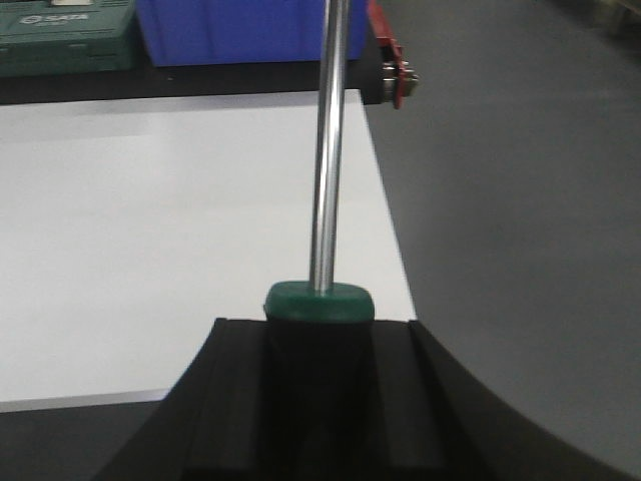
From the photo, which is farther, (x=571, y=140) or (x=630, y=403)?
(x=571, y=140)

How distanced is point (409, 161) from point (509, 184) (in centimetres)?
41.4

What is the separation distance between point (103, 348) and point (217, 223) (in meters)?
0.233

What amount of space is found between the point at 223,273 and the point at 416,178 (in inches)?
59.16

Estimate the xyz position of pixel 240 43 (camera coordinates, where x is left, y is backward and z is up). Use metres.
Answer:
(0.159, -1.015, 0.365)

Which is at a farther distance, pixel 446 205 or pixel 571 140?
pixel 571 140

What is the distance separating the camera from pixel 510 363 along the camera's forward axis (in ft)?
4.518

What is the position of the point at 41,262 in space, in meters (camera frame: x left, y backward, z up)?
(0.376, -0.678, -0.054)

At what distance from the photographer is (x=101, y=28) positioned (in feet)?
3.357

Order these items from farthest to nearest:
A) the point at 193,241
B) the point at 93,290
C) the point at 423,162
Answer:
the point at 423,162 > the point at 193,241 > the point at 93,290

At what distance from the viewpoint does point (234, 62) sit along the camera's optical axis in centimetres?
104.2

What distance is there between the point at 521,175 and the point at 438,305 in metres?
0.810

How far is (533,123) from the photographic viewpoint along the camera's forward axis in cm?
234.9

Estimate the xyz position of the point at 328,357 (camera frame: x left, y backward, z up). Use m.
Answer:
(-0.002, -0.099, -0.027)

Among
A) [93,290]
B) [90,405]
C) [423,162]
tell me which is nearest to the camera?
[90,405]

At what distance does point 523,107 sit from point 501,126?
0.785ft

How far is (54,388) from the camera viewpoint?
53.9 centimetres

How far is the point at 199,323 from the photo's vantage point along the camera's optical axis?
1.952 ft

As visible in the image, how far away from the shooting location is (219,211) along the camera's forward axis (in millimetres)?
751

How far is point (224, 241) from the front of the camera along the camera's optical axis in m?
0.701

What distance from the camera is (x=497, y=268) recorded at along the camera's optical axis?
5.426 ft

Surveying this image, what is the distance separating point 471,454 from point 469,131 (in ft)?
7.809

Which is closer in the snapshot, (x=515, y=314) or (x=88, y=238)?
(x=88, y=238)
